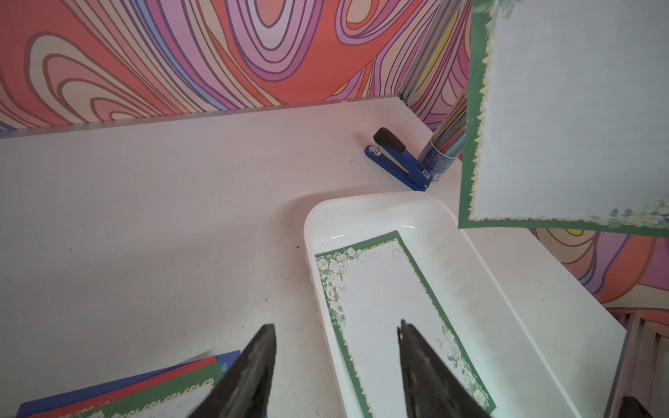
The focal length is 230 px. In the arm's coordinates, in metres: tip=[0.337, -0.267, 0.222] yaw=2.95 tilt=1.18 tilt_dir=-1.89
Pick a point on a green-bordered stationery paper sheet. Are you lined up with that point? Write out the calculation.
Green-bordered stationery paper sheet: pixel (390, 308)
Where the gripper would land if it went straight down: (277, 383)
Error right in the picture ≈ 0.144 m
Error up in the picture ≈ 0.083 m
Picture right, in the arm's axes = (cos(yaw), sin(yaw)) = (cos(2.95), sin(2.95)) = (-0.982, 0.190)
Picture up, in the arm's axes = (-sin(yaw), cos(yaw)) = (-0.190, -0.982)
Move = error right × picture right + error up × picture up = 0.144 × (-0.982, 0.190) + 0.083 × (-0.190, -0.982) = (-0.157, -0.054) m
New position = tip + move = (0.337, -0.267) + (-0.157, -0.054) = (0.180, -0.321) m
Length of the move = √((-0.157)² + (-0.054)²) = 0.166 m
Lined up (within 0.02 m)? 0.166 ≥ 0.02, so no
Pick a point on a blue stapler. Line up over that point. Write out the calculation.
Blue stapler: pixel (398, 163)
Where the gripper would land if it went straight down: (277, 383)
Error right in the picture ≈ 0.198 m
Error up in the picture ≈ 0.363 m
Picture right, in the arm's axes = (cos(yaw), sin(yaw)) = (cos(2.95), sin(2.95)) = (-0.982, 0.190)
Picture up, in the arm's axes = (-sin(yaw), cos(yaw)) = (-0.190, -0.982)
Move = error right × picture right + error up × picture up = 0.198 × (-0.982, 0.190) + 0.363 × (-0.190, -0.982) = (-0.263, -0.319) m
New position = tip + move = (0.337, -0.267) + (-0.263, -0.319) = (0.074, -0.586) m
Length of the move = √((-0.263)² + (-0.319)²) = 0.413 m
Lined up before the move (within 0.02 m)? 0.413 ≥ 0.02, so no
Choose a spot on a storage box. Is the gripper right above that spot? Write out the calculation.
Storage box: pixel (313, 224)
Where the gripper would land if it went straight down: (277, 383)
Error right in the picture ≈ 0.016 m
Error up in the picture ≈ 0.153 m
Picture right, in the arm's axes = (cos(yaw), sin(yaw)) = (cos(2.95), sin(2.95)) = (-0.982, 0.190)
Picture up, in the arm's axes = (-sin(yaw), cos(yaw)) = (-0.190, -0.982)
Move = error right × picture right + error up × picture up = 0.016 × (-0.982, 0.190) + 0.153 × (-0.190, -0.982) = (-0.045, -0.147) m
New position = tip + move = (0.337, -0.267) + (-0.045, -0.147) = (0.292, -0.414) m
Length of the move = √((-0.045)² + (-0.147)²) = 0.154 m
Lined up (within 0.02 m)? 0.154 ≥ 0.02, so no
